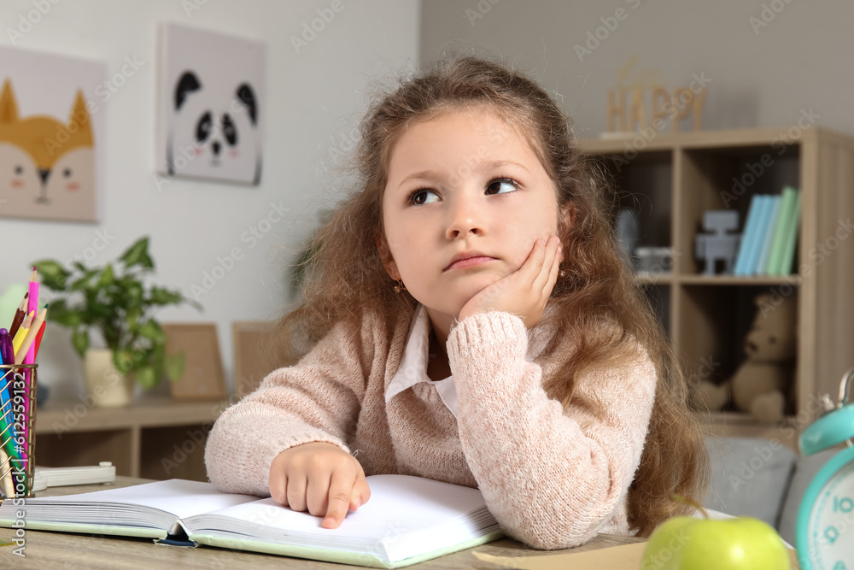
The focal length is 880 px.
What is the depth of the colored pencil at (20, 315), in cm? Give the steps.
Edges: (28, 293), (10, 337)
Physical span parallel to the image plane ~ 3.9 cm
Apparent span = sqrt((28 - 10)**2 + (337 - 293)**2) = 48 px
Distance = focal length * physical span / apparent span = 880 * 3.9 / 48 = 71.5 cm
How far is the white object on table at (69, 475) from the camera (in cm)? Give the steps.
Edges: (33, 479), (115, 473)
Physical span parallel to the image plane ~ 8.9 cm
Apparent span = sqrt((115 - 33)**2 + (479 - 473)**2) = 82 px
Distance = focal length * physical span / apparent span = 880 * 8.9 / 82 = 95.5 cm
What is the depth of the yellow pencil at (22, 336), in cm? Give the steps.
Edges: (34, 312), (14, 352)
Physical span parallel to the image plane ~ 3.7 cm
Apparent span = sqrt((34 - 14)**2 + (352 - 312)**2) = 45 px
Distance = focal length * physical span / apparent span = 880 * 3.7 / 45 = 72.4 cm
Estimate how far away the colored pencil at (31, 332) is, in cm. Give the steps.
Edges: (45, 305), (16, 364)
Physical span parallel to the image plane ~ 5.3 cm
Apparent span = sqrt((45 - 16)**2 + (364 - 305)**2) = 66 px
Distance = focal length * physical span / apparent span = 880 * 5.3 / 66 = 70.7 cm
